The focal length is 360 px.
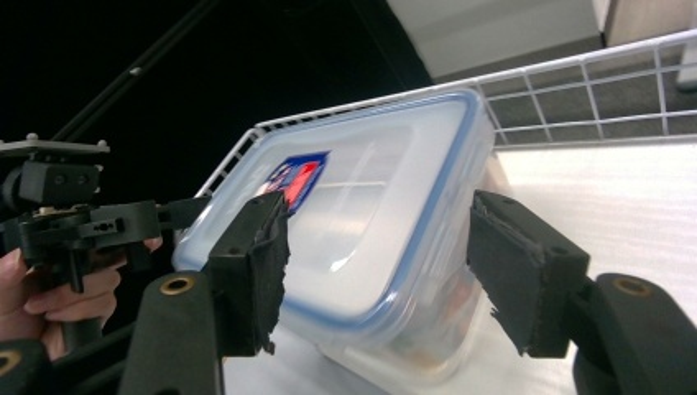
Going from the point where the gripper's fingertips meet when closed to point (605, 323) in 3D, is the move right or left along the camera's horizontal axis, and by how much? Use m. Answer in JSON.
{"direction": "right", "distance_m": 0.036}

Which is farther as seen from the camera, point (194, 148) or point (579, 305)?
point (194, 148)

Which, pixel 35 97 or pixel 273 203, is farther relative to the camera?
pixel 35 97

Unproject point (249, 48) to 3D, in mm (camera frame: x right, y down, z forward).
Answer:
(-342, -514, 1234)

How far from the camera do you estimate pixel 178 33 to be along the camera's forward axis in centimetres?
109.2

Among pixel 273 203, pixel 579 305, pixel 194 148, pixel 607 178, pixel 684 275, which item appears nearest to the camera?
pixel 579 305

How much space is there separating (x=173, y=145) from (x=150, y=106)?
0.129 metres

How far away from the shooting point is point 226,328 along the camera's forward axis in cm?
7.7

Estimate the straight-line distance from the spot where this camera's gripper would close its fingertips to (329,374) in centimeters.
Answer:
39.0

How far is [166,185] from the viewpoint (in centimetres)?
108.4

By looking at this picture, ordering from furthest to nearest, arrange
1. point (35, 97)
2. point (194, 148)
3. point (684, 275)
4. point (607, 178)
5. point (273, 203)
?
1. point (194, 148)
2. point (35, 97)
3. point (607, 178)
4. point (684, 275)
5. point (273, 203)

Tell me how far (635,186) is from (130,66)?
119.0 centimetres

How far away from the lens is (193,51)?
1124mm

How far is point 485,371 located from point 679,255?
0.191 meters

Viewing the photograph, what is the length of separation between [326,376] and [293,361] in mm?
65

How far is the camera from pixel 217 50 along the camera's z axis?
1.171 meters

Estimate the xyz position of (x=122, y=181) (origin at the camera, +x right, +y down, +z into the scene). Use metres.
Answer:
(-0.644, -0.044, 1.016)

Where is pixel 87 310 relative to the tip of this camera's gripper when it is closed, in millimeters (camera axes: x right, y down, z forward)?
(-216, 84, 170)

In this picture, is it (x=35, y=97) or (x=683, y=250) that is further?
(x=35, y=97)

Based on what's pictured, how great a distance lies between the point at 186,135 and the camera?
1118 millimetres

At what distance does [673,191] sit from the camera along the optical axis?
0.332m

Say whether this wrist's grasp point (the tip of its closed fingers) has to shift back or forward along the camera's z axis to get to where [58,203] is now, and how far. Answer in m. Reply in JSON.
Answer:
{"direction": "forward", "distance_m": 0.159}

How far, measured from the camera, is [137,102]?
103.3 cm

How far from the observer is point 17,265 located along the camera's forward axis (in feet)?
0.813

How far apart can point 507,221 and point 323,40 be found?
1.408m

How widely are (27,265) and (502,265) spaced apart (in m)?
0.312

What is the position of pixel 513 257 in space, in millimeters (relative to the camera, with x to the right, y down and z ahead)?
(39, 14, 84)
